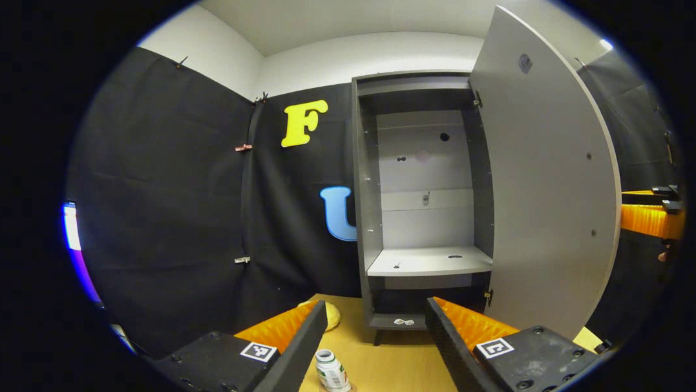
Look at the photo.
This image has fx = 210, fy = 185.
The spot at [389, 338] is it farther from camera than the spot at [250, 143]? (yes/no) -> No
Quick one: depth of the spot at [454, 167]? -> 706 mm
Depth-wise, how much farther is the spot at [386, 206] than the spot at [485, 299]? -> 386 mm
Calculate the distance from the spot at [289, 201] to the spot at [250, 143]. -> 528 mm
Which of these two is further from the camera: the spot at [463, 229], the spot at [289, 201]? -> The spot at [289, 201]
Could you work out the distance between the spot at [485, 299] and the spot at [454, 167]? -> 542 mm
